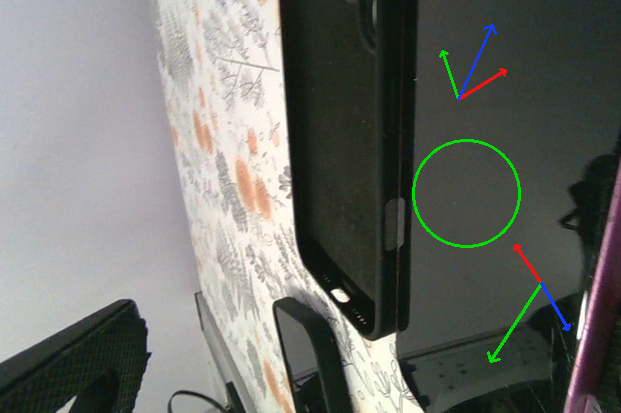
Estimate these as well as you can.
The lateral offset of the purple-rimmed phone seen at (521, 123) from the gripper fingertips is 3.0 centimeters to the right.
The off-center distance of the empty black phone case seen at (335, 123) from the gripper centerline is 1.5 centimeters to the left.
